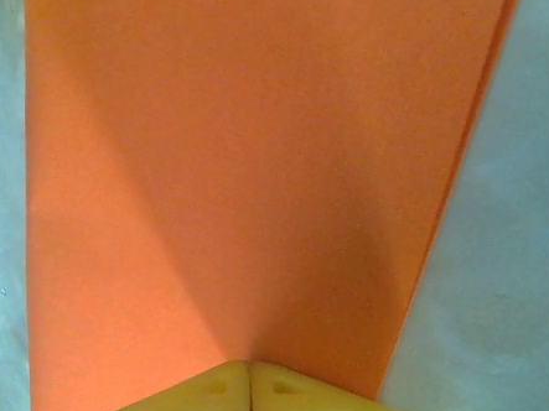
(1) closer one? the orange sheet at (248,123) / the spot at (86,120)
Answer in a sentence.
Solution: Of the orange sheet at (248,123) and the spot at (86,120), the lower depth value goes to the orange sheet at (248,123).
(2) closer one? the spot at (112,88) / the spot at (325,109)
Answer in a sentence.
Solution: Of the spot at (112,88) and the spot at (325,109), the lower depth value goes to the spot at (325,109).
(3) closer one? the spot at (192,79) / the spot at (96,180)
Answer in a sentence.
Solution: Of the spot at (192,79) and the spot at (96,180), the lower depth value goes to the spot at (192,79).
